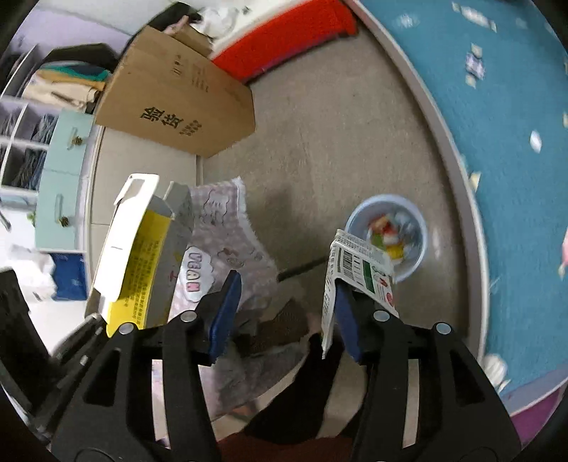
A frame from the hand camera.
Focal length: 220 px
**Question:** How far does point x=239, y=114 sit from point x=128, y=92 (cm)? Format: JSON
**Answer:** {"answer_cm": 61.0}

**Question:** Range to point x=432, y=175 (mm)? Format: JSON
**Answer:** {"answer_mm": 710}

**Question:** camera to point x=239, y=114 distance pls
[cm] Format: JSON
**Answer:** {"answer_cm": 107.3}

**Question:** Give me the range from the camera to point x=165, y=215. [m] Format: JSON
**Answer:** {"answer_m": 0.114}

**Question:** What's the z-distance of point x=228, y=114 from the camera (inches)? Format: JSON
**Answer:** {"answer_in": 40.0}

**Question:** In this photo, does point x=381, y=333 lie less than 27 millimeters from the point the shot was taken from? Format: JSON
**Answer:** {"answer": false}

